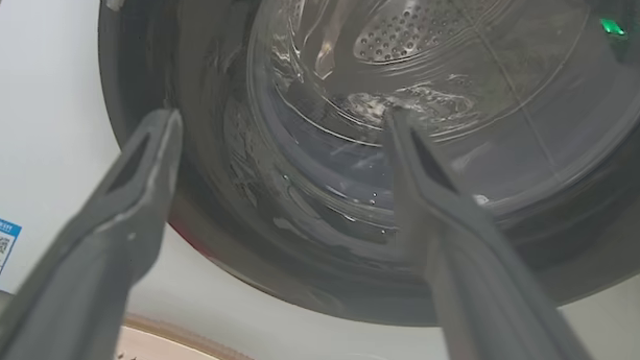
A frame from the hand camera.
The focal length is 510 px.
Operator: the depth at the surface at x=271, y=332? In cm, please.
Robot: 61.5
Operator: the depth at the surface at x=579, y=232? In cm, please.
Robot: 45.5
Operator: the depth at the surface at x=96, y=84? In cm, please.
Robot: 37.3
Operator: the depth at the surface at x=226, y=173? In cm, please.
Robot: 41.4
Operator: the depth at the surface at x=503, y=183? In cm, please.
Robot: 47.1
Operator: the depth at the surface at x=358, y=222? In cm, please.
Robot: 47.3
